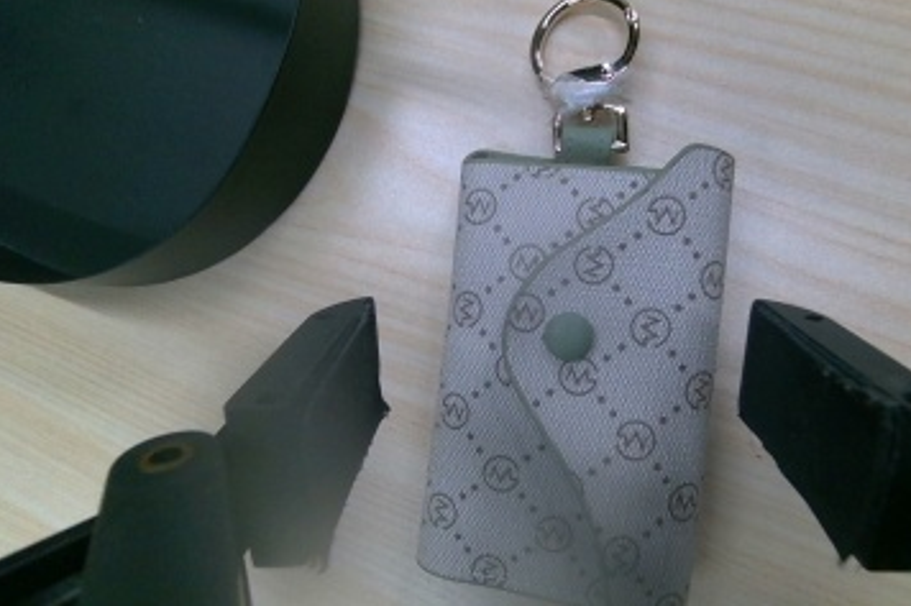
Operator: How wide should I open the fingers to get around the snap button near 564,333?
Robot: 1.1 centimeters.
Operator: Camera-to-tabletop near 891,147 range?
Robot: 13.5 centimeters.
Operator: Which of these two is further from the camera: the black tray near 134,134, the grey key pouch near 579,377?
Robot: The black tray.
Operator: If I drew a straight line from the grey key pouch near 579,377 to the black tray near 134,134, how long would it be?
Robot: 15.2 centimeters.
